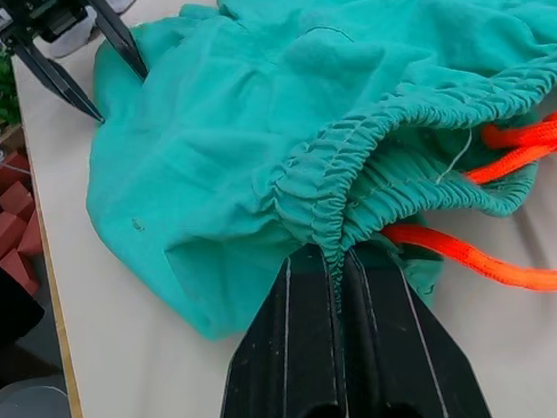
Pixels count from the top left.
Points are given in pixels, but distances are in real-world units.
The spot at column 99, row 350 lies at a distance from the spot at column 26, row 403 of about 0.21 m.
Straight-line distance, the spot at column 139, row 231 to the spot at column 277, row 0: 0.16 m.
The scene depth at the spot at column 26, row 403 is 0.35 m.
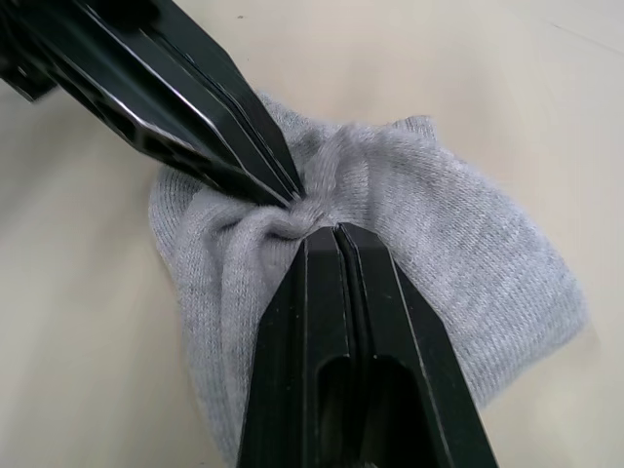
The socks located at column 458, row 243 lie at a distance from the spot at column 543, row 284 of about 0.02 m.
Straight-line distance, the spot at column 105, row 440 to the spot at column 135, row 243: 0.05 m.
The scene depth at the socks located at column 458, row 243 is 0.09 m.
